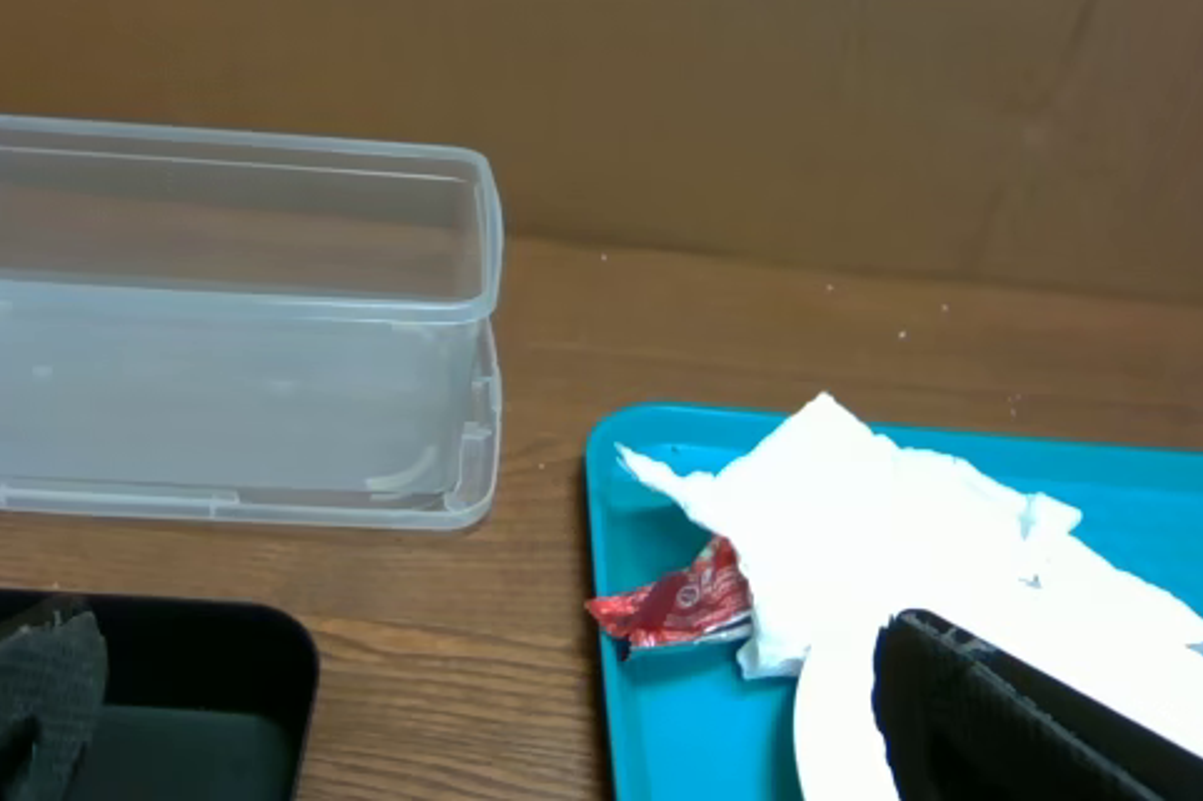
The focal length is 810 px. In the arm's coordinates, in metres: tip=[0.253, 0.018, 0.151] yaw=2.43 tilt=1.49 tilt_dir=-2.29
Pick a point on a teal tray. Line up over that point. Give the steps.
Teal tray: pixel (1186, 512)
Spot straight below the gripper: below the image
Error right in the image ≈ 0.350 m
Error up in the image ≈ 0.228 m
Image right, in the arm's axes = (cos(yaw), sin(yaw)) = (cos(2.43), sin(2.43)) = (-0.757, 0.653)
Image up, in the arm's axes = (-sin(yaw), cos(yaw)) = (-0.653, -0.757)
Move = error right × image right + error up × image up = 0.350 × (-0.757, 0.653) + 0.228 × (-0.653, -0.757) = (-0.414, 0.056) m
Target = tip + move = (0.253, 0.018) + (-0.414, 0.056) = (-0.161, 0.074) m
Distance to move = √((-0.414)² + 0.056²) = 0.418 m
Already lined up (within 0.02 m)? 0.418 ≥ 0.02, so no
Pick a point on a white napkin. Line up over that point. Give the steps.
White napkin: pixel (867, 522)
Spot straight below the gripper: below the image
Error right in the image ≈ 0.168 m
Error up in the image ≈ 0.185 m
Image right, in the arm's axes = (cos(yaw), sin(yaw)) = (cos(2.43), sin(2.43)) = (-0.757, 0.653)
Image up, in the arm's axes = (-sin(yaw), cos(yaw)) = (-0.653, -0.757)
Move = error right × image right + error up × image up = 0.168 × (-0.757, 0.653) + 0.185 × (-0.653, -0.757) = (-0.248, -0.030) m
Target = tip + move = (0.253, 0.018) + (-0.248, -0.030) = (0.005, -0.012) m
Distance to move = √((-0.248)² + (-0.030)²) = 0.250 m
Already lined up (within 0.02 m)? 0.250 ≥ 0.02, so no
